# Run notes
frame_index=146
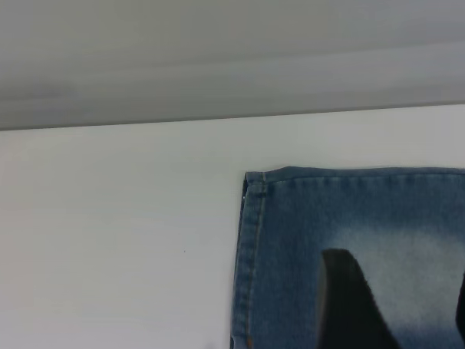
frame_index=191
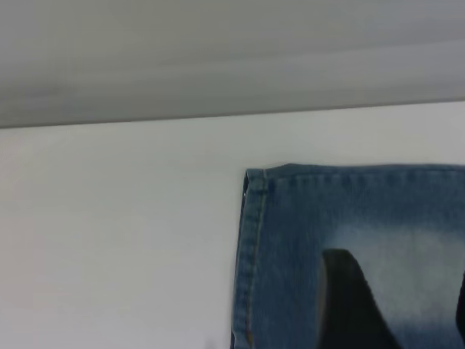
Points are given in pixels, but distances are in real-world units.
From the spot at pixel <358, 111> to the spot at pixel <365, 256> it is 0.174 m.
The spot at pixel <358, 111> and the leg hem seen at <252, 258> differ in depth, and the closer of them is the leg hem seen at <252, 258>.
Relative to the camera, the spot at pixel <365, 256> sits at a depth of 0.442 m.
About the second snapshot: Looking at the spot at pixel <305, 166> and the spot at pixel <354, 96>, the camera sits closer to the spot at pixel <305, 166>.
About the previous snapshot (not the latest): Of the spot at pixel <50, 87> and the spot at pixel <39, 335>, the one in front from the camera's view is the spot at pixel <39, 335>.
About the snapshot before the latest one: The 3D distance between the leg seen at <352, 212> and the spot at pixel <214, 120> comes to 0.180 m.
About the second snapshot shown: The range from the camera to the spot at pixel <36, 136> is 0.507 m.
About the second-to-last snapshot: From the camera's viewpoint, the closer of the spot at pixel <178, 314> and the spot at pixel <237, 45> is the spot at pixel <178, 314>.
